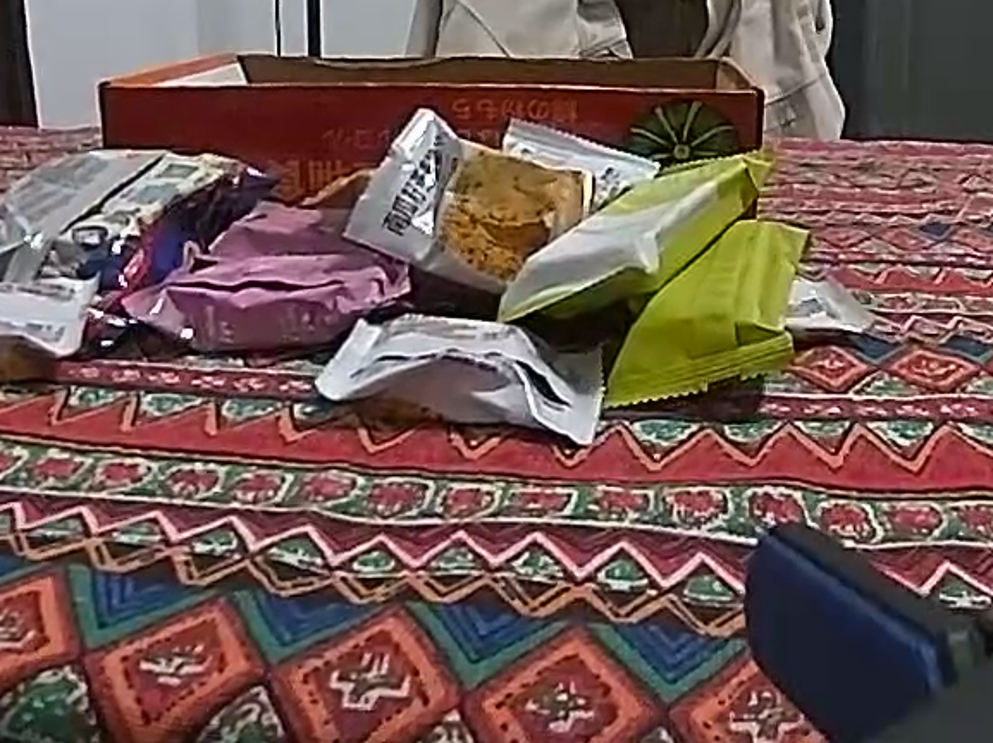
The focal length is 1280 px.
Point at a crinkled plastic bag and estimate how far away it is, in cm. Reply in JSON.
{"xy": [450, 367], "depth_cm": 34.4}
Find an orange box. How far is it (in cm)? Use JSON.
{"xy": [296, 117], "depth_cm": 61.1}
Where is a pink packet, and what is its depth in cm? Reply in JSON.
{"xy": [277, 281], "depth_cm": 42.3}
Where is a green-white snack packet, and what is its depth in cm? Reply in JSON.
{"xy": [611, 258], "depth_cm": 37.4}
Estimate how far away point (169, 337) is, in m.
0.416
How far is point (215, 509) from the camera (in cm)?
29.0
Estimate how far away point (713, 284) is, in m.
0.377
